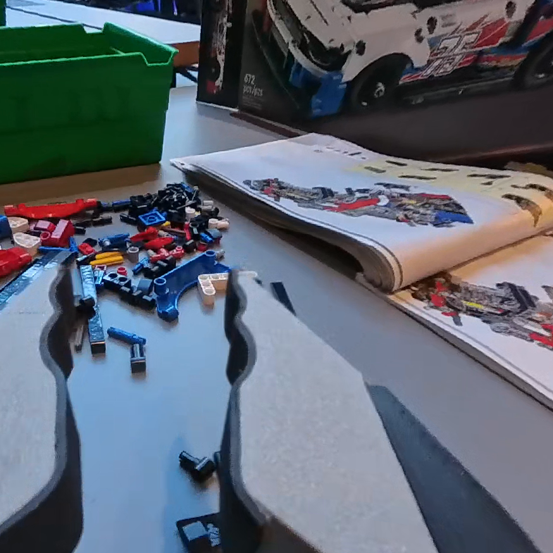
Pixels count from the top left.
### What is the distance between the camera and the open instruction booklet at pixel 463,255? Measure in cm.
37.9 centimetres

### If you stretched a string from point 537,74 straight to point 210,74, how long would it be? Measure in cm.
37.5 centimetres

### is point 184,236 behind point 245,143 depth-wise
(yes/no)
No

### Check if point 210,74 is closer to camera than point 402,426. (yes/no)
No

